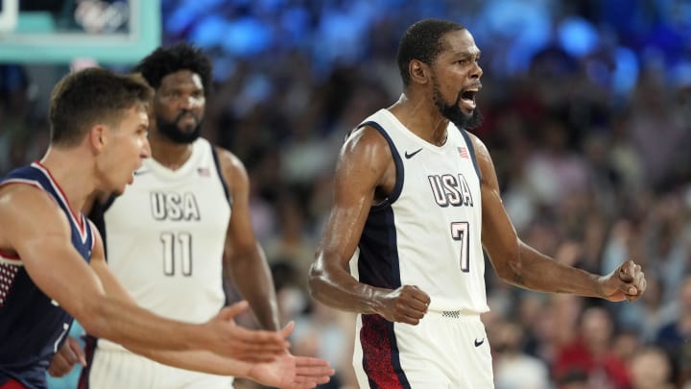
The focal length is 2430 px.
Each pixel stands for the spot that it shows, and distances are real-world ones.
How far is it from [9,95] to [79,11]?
28.1ft

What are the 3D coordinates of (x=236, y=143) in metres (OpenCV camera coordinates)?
(-1.18, -0.55, 26.39)

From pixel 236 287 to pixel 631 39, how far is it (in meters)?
14.6

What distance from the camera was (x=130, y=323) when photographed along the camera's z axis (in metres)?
9.03

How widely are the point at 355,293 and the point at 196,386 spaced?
126 inches

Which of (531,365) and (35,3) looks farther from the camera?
(531,365)

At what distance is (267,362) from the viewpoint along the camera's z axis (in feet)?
29.4

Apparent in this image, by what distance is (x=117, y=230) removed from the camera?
1392cm

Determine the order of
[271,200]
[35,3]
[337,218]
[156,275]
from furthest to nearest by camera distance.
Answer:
[271,200] > [35,3] > [156,275] > [337,218]

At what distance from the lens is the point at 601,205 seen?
2536 centimetres

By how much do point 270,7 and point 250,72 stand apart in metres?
1.60

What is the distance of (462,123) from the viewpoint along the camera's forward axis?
11.9 meters

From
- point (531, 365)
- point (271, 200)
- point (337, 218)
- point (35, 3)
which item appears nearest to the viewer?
point (337, 218)

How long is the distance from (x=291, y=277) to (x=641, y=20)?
7.15 m

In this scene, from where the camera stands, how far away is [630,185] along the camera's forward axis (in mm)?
25703

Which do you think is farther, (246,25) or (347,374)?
(246,25)

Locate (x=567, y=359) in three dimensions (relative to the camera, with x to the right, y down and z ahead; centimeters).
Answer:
(197, 146, 2153)

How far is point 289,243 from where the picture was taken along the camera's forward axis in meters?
25.0

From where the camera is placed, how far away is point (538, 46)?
2889cm

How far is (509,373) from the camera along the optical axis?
2089cm

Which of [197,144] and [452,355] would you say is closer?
[452,355]

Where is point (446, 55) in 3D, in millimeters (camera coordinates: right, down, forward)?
(494, -679, 11867)

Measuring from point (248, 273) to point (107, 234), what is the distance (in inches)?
50.4
